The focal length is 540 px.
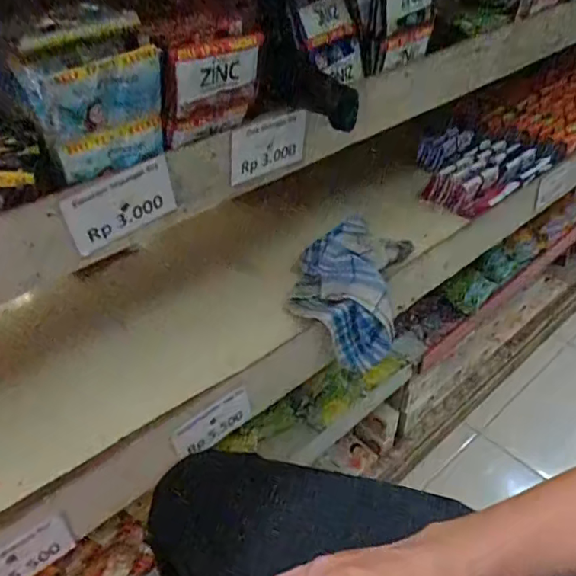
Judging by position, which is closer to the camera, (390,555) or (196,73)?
(390,555)

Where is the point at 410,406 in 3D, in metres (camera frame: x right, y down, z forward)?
(0.240, 0.233, 1.054)

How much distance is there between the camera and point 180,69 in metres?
0.423

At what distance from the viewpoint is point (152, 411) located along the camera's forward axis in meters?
0.796

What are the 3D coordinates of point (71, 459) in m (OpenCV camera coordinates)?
(-0.305, 0.240, 0.754)

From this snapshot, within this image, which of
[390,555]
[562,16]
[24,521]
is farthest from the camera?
[562,16]

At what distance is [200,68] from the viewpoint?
43.1cm

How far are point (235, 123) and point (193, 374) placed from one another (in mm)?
435

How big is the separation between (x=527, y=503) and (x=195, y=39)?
17.15 inches

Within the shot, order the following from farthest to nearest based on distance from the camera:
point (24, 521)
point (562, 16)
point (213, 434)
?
point (562, 16) > point (213, 434) > point (24, 521)

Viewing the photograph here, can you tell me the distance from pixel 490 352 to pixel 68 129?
1.093 m

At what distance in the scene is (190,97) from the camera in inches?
17.54

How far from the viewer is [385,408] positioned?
101.7cm

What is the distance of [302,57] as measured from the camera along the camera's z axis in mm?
578

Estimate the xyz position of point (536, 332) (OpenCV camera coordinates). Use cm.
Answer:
(64.0, 11.5, 138.4)

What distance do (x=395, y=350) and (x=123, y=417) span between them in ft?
1.548

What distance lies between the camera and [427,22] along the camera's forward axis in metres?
0.625

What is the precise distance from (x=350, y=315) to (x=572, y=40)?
0.723 meters

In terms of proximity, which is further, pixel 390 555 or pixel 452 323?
pixel 452 323

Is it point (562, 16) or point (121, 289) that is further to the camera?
point (562, 16)

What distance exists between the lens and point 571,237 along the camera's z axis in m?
1.249

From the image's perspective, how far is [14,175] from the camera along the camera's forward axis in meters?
0.392

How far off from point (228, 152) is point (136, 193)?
0.103m
